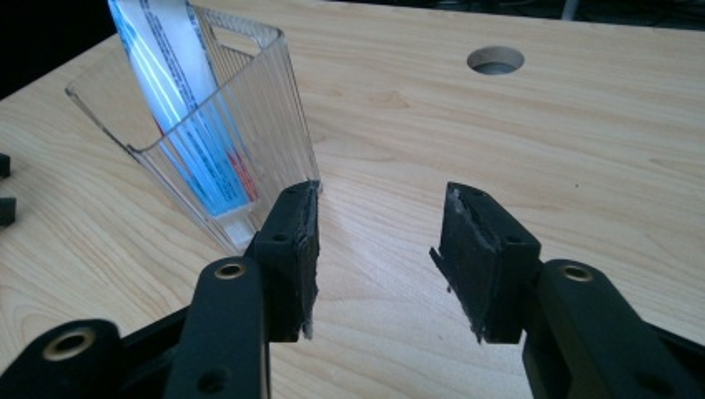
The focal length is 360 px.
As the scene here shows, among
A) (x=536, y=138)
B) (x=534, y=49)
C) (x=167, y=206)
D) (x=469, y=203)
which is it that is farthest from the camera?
(x=534, y=49)

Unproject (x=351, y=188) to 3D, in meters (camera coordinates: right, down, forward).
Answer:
(0.000, -0.008, 0.260)

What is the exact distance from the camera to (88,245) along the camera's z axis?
0.27 metres

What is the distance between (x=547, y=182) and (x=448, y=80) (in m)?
0.14

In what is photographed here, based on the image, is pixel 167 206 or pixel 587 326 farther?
pixel 167 206

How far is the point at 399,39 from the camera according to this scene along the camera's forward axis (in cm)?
38.6

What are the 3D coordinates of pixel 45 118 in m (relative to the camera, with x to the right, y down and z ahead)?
(-0.350, -0.092, 0.411)

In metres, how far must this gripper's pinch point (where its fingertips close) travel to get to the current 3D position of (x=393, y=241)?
0.12

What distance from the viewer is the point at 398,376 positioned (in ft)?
0.58

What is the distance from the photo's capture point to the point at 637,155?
9.26 inches

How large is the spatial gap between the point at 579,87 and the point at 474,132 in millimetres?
97

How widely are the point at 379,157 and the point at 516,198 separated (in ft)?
0.33

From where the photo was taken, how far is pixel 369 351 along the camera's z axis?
0.19m

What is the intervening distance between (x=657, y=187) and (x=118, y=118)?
33.6 centimetres

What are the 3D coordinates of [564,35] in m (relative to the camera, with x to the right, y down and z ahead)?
(0.200, -0.154, 0.337)

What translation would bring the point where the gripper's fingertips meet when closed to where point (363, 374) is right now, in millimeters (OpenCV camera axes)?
(-3, 81, 68)

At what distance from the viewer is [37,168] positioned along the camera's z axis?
350 millimetres

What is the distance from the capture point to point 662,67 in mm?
286

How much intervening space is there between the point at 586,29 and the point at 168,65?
36.1cm

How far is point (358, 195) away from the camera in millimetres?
255

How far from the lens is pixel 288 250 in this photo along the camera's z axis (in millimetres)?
74

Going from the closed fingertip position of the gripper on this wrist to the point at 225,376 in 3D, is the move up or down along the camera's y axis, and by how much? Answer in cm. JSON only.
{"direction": "down", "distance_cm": 1.7}

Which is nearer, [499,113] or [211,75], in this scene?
[211,75]

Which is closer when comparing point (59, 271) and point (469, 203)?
point (469, 203)

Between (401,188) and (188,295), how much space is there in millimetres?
155

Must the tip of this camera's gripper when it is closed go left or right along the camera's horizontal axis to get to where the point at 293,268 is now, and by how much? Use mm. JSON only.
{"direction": "left", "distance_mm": 21}

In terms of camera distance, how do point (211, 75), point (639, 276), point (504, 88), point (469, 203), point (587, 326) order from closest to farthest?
point (587, 326), point (469, 203), point (639, 276), point (211, 75), point (504, 88)
